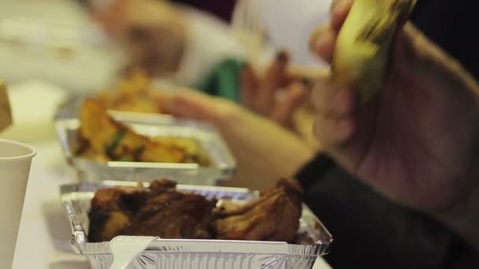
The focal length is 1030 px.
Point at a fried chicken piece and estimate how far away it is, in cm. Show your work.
Location: (150, 212)
Endpoints: (90, 214), (211, 212)
Span in the image = sqrt((211 - 90)^2 + (214 - 212)^2) = 121 px
Physical span: about 8.5 cm
Distance from the camera = focal length * physical span / span in the image = 1030 * 8.5 / 121 = 72.4 cm
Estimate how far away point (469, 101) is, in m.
0.876
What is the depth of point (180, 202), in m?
0.719
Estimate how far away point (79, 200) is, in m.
0.769
